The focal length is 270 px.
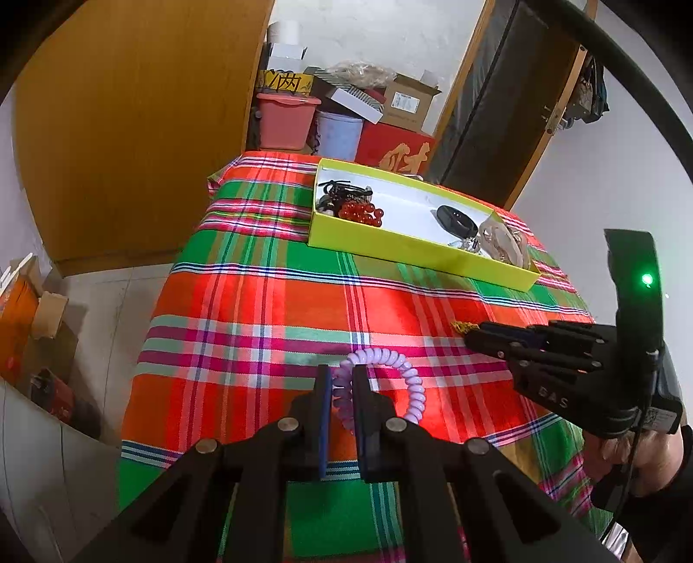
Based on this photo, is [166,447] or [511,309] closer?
[166,447]

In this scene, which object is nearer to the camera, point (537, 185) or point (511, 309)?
point (511, 309)

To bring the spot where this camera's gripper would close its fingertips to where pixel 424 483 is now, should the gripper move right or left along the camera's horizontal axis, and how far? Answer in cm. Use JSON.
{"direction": "right", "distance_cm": 2.0}

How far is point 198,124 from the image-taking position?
0.476 metres

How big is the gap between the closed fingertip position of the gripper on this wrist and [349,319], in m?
0.060

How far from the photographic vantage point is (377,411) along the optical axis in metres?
0.089

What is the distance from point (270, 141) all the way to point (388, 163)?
58.1 cm

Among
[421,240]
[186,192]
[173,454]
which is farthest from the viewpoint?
[186,192]

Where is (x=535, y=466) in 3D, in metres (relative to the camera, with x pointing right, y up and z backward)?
(0.148, -0.126, -0.135)

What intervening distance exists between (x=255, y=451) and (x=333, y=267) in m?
0.171

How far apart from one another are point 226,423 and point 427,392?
124 millimetres

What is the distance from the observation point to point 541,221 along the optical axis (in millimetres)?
1518

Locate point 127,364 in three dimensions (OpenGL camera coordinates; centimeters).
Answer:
(-58.8, -16.9, -53.6)

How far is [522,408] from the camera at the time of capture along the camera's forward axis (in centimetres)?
16.9

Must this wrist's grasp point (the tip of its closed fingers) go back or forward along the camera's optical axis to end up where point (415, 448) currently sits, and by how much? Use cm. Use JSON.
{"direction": "back", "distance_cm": 6.4}

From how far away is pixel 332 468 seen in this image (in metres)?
0.119

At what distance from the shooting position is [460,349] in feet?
0.639

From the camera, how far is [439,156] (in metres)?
1.588

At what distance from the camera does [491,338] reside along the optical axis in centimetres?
17.6

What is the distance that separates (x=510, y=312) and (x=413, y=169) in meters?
1.165

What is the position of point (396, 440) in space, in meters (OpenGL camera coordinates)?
(0.016, -0.042, -0.072)

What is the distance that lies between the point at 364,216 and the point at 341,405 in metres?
0.174

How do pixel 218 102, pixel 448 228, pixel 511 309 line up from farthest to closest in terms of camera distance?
1. pixel 218 102
2. pixel 448 228
3. pixel 511 309

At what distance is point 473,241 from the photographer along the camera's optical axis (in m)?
0.291

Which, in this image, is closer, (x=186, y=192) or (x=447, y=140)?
(x=186, y=192)

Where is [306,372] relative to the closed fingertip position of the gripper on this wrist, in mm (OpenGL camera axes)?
(-21, -7, -21)

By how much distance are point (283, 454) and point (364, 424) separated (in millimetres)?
29
